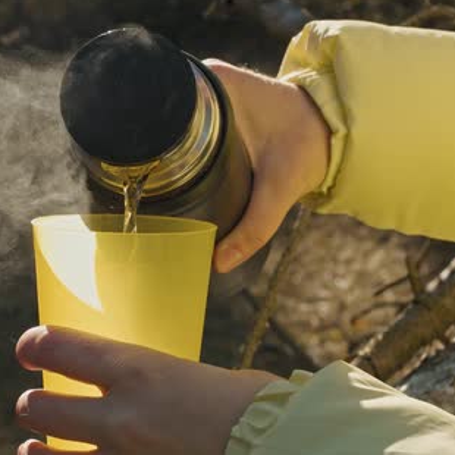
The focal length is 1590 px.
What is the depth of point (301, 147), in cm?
86.1
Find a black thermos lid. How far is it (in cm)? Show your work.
Pixel: (128, 96)
Edges: (81, 147), (173, 44)
Span in the image = √((173 - 81)² + (147 - 44)²) = 138 px
Physical span ≈ 5.9 cm
Distance from the camera = focal length × physical span / span in the image = 1590 × 5.9 / 138 = 68.0 cm
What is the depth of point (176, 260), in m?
0.67
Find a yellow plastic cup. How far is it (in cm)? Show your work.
Pixel: (122, 285)
Edges: (37, 297), (210, 270)
Span in the image = √((210 - 37)² + (297 - 270)²) = 175 px
Physical span ≈ 7.3 cm
Distance from the camera = focal length × physical span / span in the image = 1590 × 7.3 / 175 = 66.3 cm
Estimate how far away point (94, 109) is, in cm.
68.2
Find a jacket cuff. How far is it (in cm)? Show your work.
Pixel: (332, 118)
Edges: (316, 69), (329, 193)
Span in the image = √((329 - 316)² + (193 - 69)²) = 125 px
Physical span ≈ 6.9 cm
Distance from the camera = focal length × physical span / span in the image = 1590 × 6.9 / 125 = 87.8 cm
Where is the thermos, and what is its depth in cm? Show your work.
Pixel: (157, 134)
Edges: (87, 43), (260, 269)
Span in the image = √((260 - 87)² + (269 - 43)²) = 285 px
Physical span ≈ 12.3 cm
Distance from the camera = focal length × physical span / span in the image = 1590 × 12.3 / 285 = 68.6 cm
